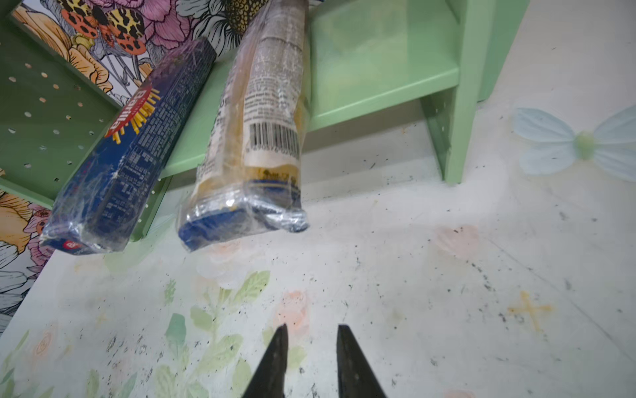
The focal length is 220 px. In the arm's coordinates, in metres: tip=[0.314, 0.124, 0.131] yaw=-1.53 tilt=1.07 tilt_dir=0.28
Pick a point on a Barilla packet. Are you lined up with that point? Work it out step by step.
Barilla packet: at (100, 201)
Where the gripper would land if lowered straight down: (369, 346)
Error right in the picture ≈ -0.172 m
Error up in the picture ≈ 0.088 m
Picture right, in the arm's axes = (cos(yaw), sin(yaw)) = (cos(-1.53), sin(-1.53)) = (0.041, -0.999)
Picture up, in the arm's axes = (-sin(yaw), cos(yaw)) = (0.999, 0.041)
Move = error right · picture right + error up · picture up = -0.172 · (0.041, -0.999) + 0.088 · (0.999, 0.041) = (0.081, 0.175) m
New position = tip + move = (0.314, 0.124) + (0.081, 0.175) = (0.395, 0.299) m
Distance to move = √(0.081² + 0.175²) = 0.193 m
Lined up (within 0.02 m)? 0.193 ≥ 0.02, so no
